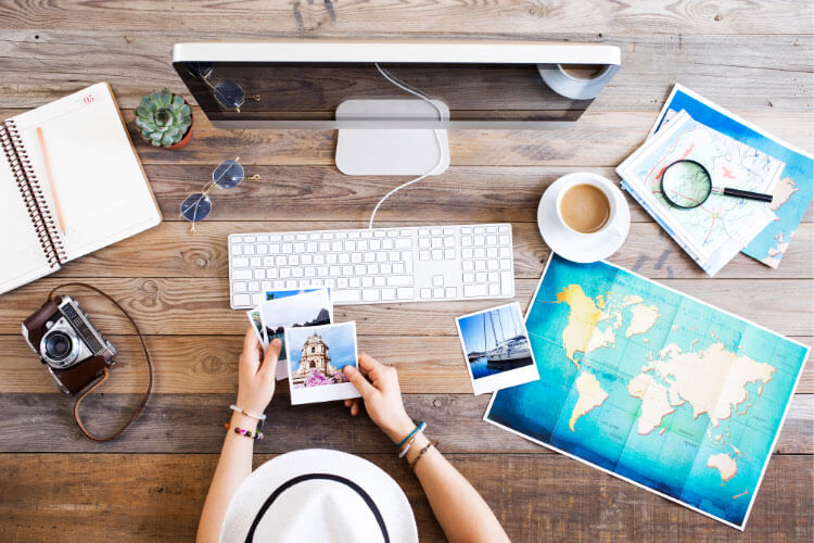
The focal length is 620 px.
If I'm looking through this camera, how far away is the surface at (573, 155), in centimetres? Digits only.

97.6

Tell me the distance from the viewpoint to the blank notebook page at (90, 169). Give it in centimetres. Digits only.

93.9

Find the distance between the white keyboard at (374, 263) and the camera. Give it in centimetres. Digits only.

93.8

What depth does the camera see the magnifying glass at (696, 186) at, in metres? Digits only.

0.961

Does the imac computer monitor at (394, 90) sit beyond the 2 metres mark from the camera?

No.

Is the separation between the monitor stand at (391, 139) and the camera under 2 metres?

Yes.

